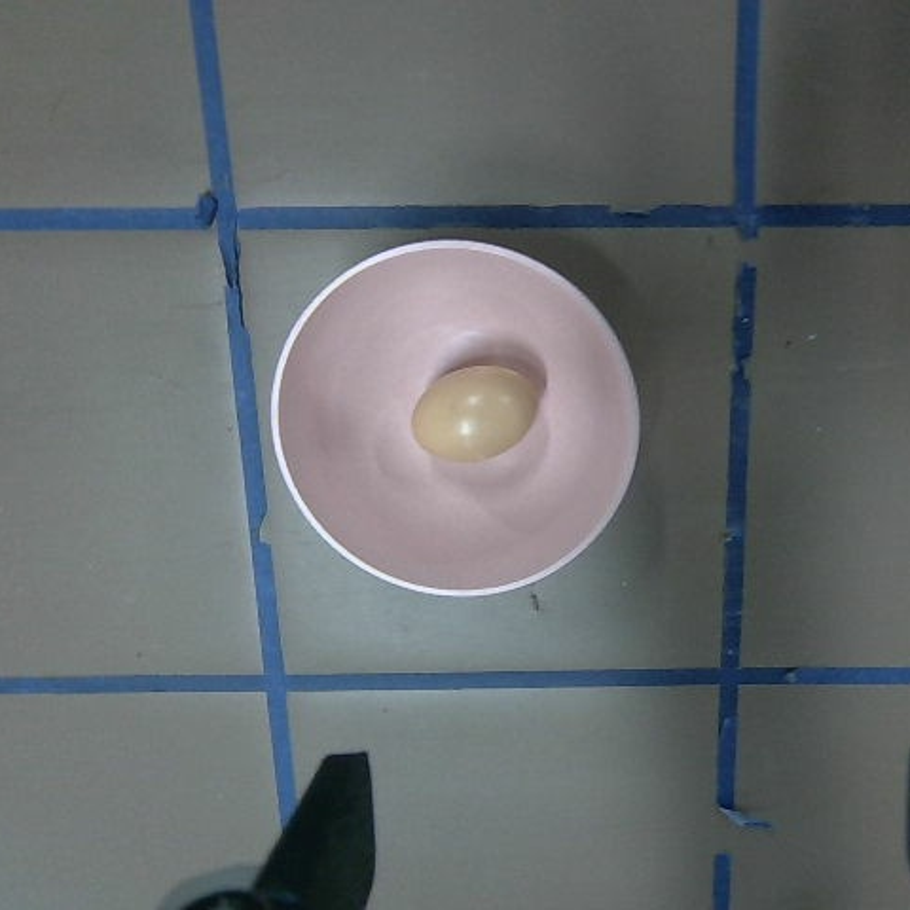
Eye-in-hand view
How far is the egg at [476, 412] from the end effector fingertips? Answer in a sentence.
The egg at [476, 412] sits 24.1 centimetres from the gripper's fingertips.
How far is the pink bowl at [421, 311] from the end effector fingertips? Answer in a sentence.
The pink bowl at [421, 311] sits 27.5 centimetres from the gripper's fingertips.
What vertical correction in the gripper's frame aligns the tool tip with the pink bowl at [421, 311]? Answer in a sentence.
The TCP, moving up or down in the gripper frame to center on the pink bowl at [421, 311], needs to go 9.6 centimetres up.
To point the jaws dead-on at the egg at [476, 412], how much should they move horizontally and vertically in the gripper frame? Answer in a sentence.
The sideways and vertical offset from the gripper's axis to the egg at [476, 412] is 5.2 centimetres left and 5.2 centimetres up.
